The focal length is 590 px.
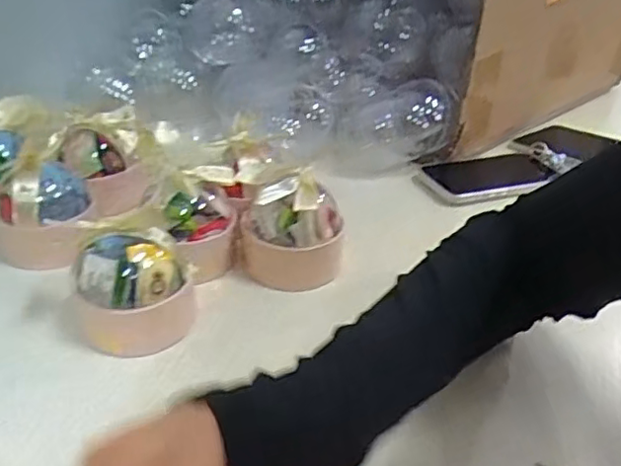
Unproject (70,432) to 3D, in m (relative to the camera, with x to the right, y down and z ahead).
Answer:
(-0.144, 0.120, 0.353)

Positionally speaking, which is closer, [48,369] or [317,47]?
[48,369]

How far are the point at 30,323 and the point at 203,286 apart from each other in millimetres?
132

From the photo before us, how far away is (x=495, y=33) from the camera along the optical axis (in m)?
0.593

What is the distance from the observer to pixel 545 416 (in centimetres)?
38.5

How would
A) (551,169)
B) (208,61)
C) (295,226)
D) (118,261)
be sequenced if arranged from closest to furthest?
(118,261) → (295,226) → (551,169) → (208,61)

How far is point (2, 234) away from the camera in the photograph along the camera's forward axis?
1.558 feet

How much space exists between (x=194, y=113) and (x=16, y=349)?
0.403 meters

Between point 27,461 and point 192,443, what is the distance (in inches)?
6.84

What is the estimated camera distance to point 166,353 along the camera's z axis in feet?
1.360

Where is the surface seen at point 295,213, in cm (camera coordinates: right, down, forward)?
(-1.1, -1.5, 45.5)

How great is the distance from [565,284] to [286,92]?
41.4cm

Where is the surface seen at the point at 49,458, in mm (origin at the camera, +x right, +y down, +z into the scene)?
(-150, 130, 338)

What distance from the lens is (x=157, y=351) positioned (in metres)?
0.422

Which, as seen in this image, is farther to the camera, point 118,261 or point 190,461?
point 118,261

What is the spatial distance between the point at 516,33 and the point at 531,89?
11.1cm

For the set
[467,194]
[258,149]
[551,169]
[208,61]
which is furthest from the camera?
[208,61]

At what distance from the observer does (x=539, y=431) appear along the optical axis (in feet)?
1.230

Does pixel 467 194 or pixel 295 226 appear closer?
pixel 295 226

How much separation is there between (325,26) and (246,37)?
0.097m

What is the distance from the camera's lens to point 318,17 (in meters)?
0.738

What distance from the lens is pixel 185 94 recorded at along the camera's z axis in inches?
29.23

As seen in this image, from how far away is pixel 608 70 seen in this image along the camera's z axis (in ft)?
2.848
